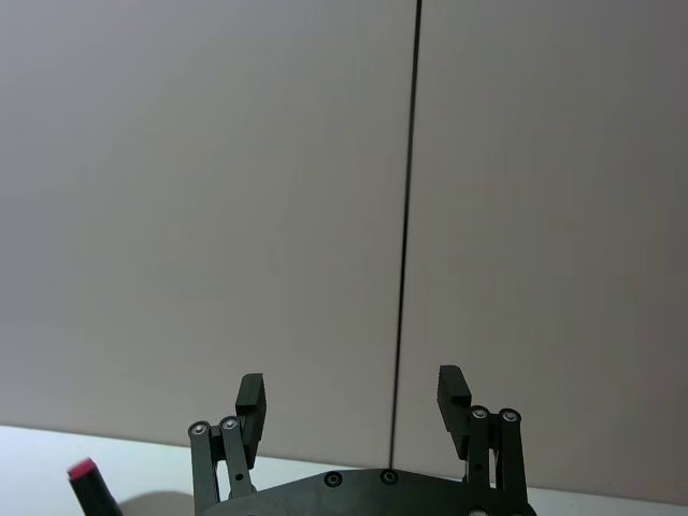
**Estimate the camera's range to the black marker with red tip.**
about 0.241 m

